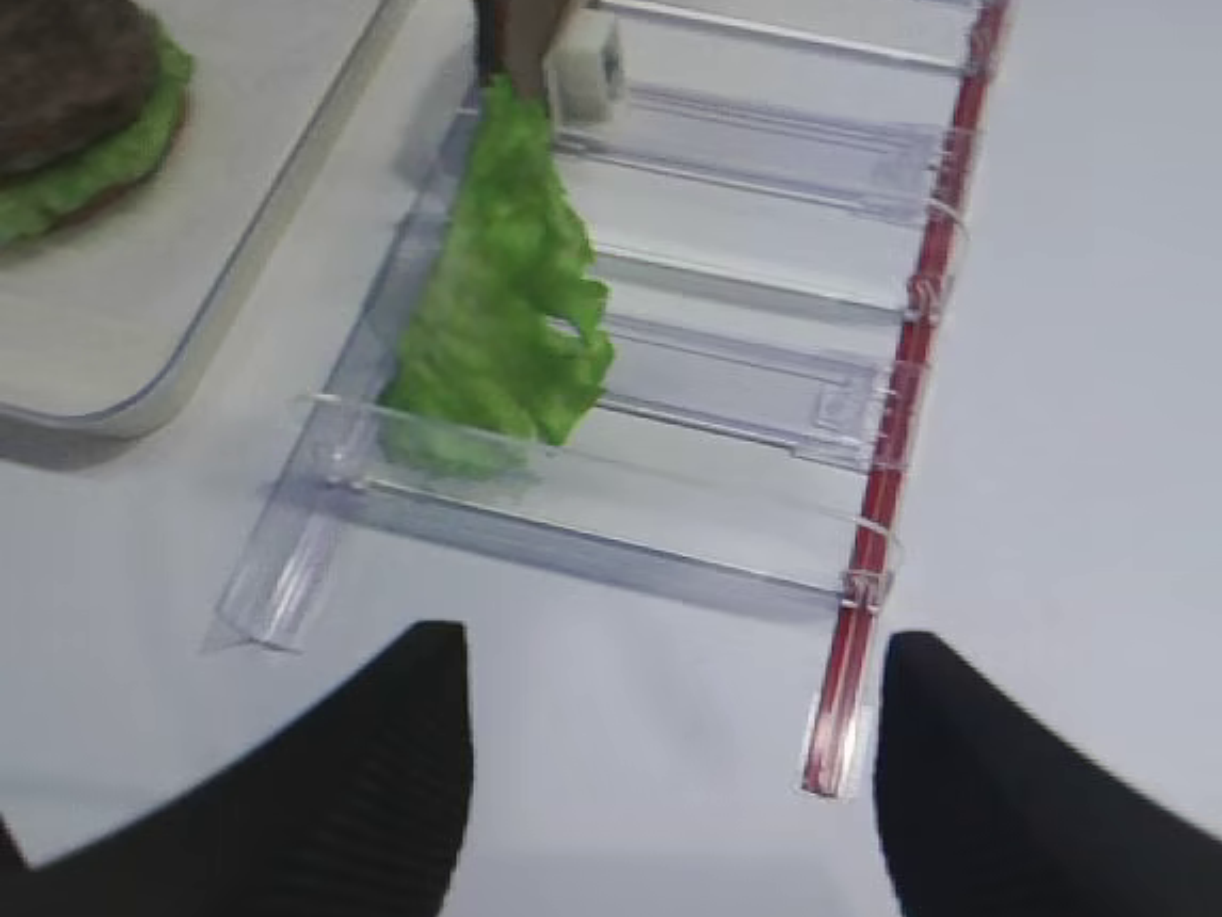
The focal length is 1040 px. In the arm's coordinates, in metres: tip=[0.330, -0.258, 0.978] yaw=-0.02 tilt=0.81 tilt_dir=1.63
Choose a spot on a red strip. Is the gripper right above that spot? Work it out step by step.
Red strip: at (898, 416)
Going straight down, the gripper lands at: (730, 827)
Error right in the picture ~ 0.056 m
Error up in the picture ~ 0.126 m
Picture right, in the arm's axes = (cos(yaw), sin(yaw)) = (cos(-0.02), sin(-0.02)) = (1.000, -0.020)
Picture up, in the arm's axes = (-sin(yaw), cos(yaw)) = (0.020, 1.000)
Move = error right * picture right + error up * picture up = 0.056 * (1.000, -0.020) + 0.126 * (0.020, 1.000) = (0.059, 0.125) m
Target = tip + move = (0.330, -0.258) + (0.059, 0.125) = (0.389, -0.133) m
Distance to move = sqrt(0.059**2 + 0.125**2) = 0.138 m
Lined up (within 0.02 m)? 0.138 >= 0.02, so no
